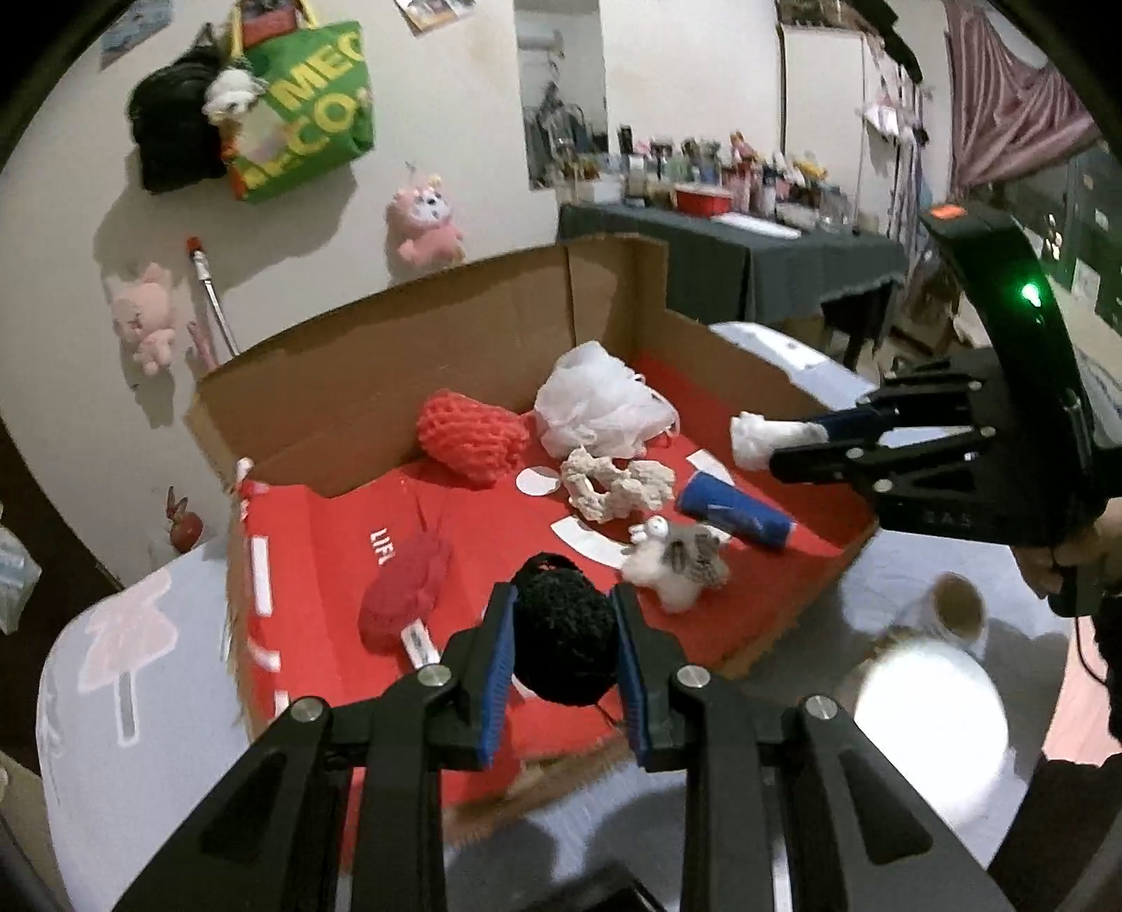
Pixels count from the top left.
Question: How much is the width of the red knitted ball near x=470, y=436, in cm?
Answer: I'd put it at 5.5 cm.

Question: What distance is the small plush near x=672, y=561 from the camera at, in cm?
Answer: 23.4 cm or so.

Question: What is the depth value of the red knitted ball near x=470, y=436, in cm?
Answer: Roughly 28.0 cm.

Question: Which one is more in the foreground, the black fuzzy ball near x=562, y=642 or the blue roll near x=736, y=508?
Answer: I'd say the black fuzzy ball.

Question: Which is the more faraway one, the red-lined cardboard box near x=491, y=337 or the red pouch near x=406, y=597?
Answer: The red-lined cardboard box, I'd say.

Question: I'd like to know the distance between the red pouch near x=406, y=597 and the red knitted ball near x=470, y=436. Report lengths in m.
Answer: 0.118 m or so.

